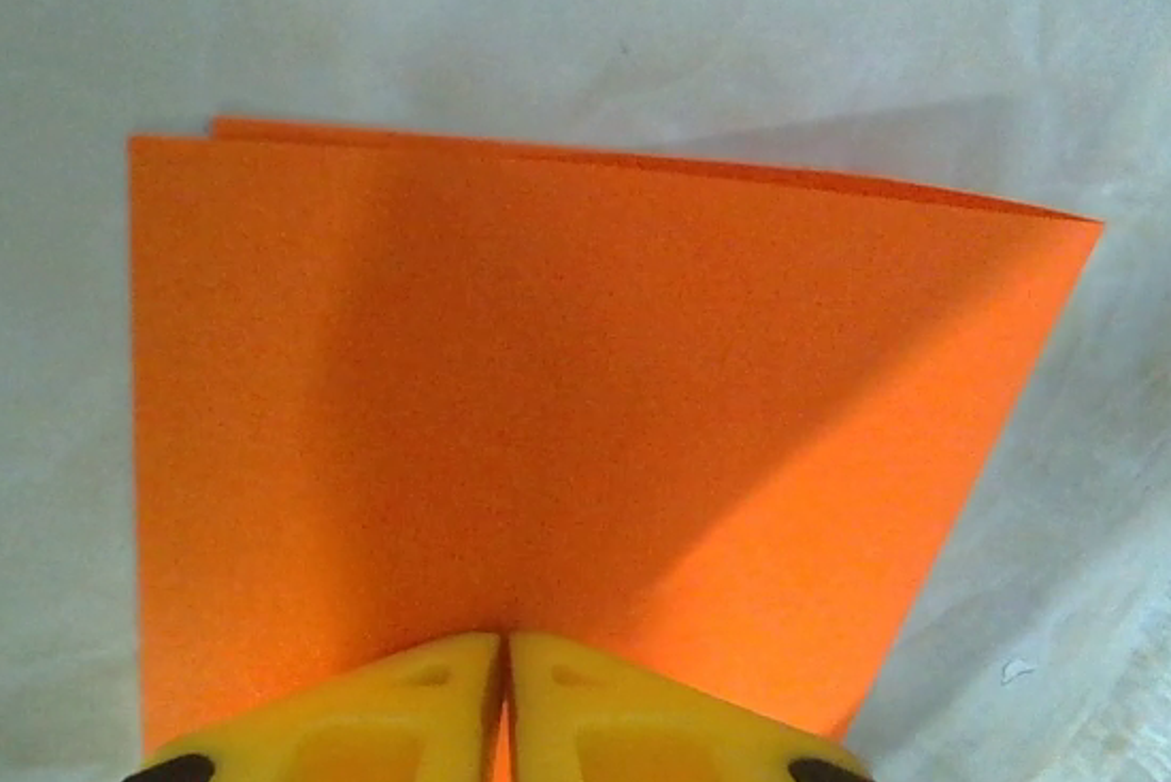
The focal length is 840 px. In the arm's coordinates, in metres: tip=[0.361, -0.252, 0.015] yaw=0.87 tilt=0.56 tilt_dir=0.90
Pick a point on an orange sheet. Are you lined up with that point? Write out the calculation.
Orange sheet: pixel (665, 412)
Where the gripper would land: (499, 671)
Offset right in the picture ≈ 0.019 m
Offset up in the picture ≈ 0.029 m
Picture right, in the arm's axes = (cos(yaw), sin(yaw)) = (cos(0.87), sin(0.87)) = (0.645, 0.764)
Picture up, in the arm's axes = (-sin(yaw), cos(yaw)) = (-0.764, 0.645)
Move = offset right * picture right + offset up * picture up = 0.019 * (0.645, 0.764) + 0.029 * (-0.764, 0.645) = (-0.010, 0.033) m
Target = tip + move = (0.361, -0.252) + (-0.010, 0.033) = (0.351, -0.219) m
Length of the move = sqrt((-0.010)^2 + 0.033^2) = 0.034 m
Lined up (within 0.02 m)? 0.034 >= 0.02, so no
